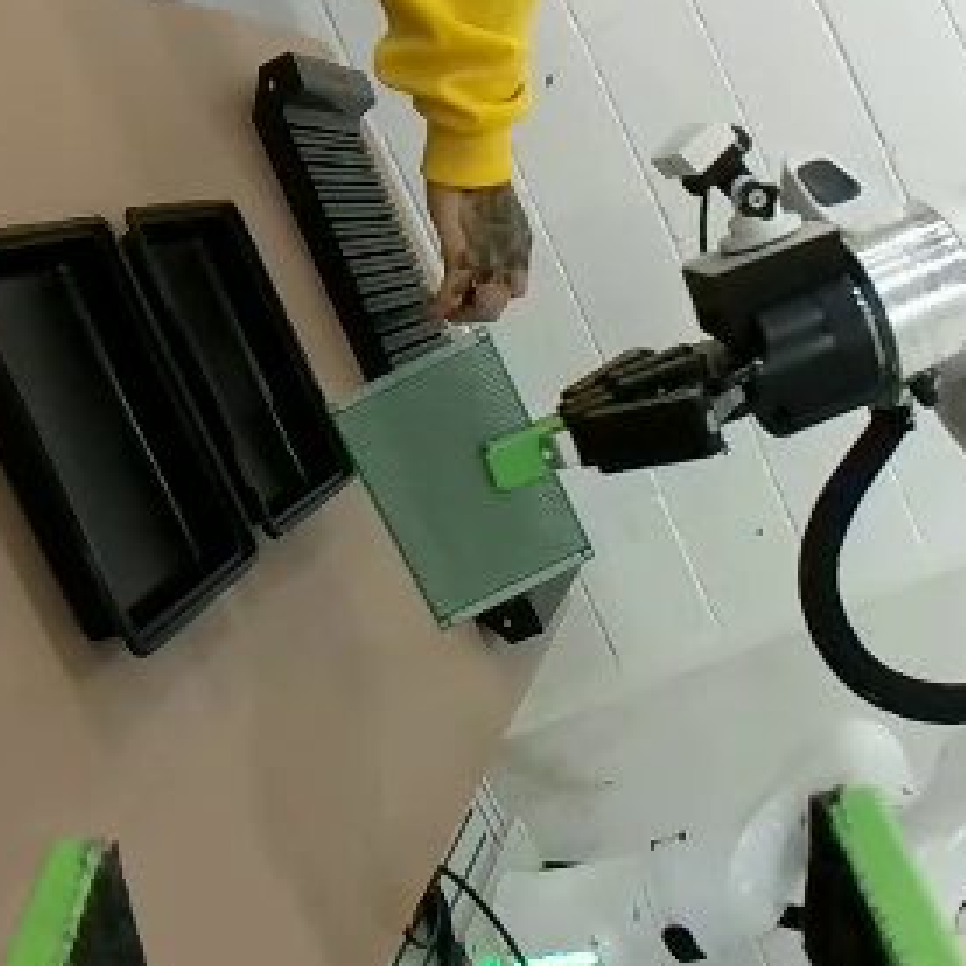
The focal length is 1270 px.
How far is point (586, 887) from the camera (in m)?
1.089
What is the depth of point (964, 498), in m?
2.042
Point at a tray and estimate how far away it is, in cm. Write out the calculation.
Location: (96, 428)
Edge pixels: (4, 233), (184, 620)
Apparent size = sqrt((184 - 4)^2 + (620 - 233)^2) = 427 px
Physical size ≈ 18.8 cm
Depth = focal length * physical size / apparent size = 1270 * 18.8 / 427 = 55.9 cm
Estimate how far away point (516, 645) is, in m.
1.005
